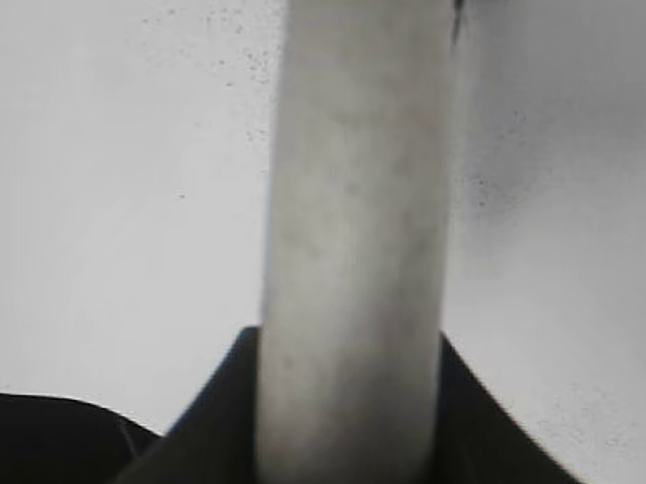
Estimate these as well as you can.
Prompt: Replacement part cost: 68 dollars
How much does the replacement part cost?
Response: 68 dollars

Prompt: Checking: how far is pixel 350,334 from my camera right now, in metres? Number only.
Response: 0.086

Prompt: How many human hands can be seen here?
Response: There are no human hands in view.

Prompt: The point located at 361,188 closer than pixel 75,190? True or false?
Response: True.

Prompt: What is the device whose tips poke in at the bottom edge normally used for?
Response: Gripping and holding things

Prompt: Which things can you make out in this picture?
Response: A blurry pale grey bar, black gripper jaws, a dark rounded shape at the lower left, and a whitish surface with dark specks.

